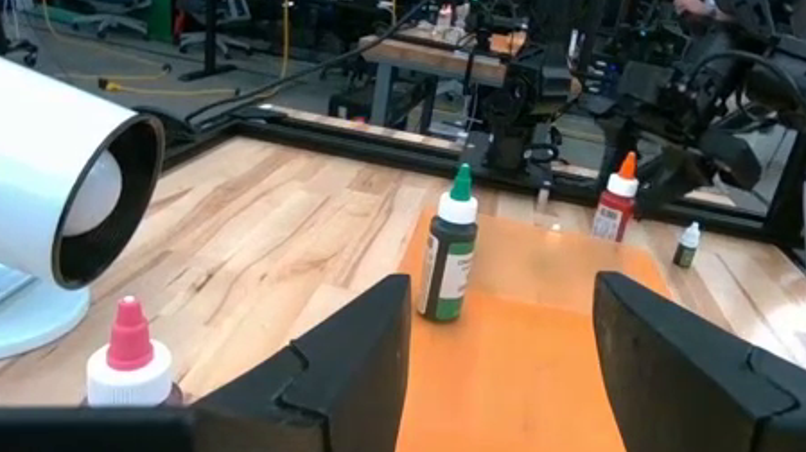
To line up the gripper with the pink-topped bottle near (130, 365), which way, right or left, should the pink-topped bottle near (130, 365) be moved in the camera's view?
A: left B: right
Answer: B
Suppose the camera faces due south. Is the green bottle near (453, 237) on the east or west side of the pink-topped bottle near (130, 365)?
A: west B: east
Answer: A
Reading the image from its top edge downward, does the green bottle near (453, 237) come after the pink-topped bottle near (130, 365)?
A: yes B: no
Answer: B
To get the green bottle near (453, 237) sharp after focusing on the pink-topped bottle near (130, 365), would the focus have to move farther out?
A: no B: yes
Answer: B
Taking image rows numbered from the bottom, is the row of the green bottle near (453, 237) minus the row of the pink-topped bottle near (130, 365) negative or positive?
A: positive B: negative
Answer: A
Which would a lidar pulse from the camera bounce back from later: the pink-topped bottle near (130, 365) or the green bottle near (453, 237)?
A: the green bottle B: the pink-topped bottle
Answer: A
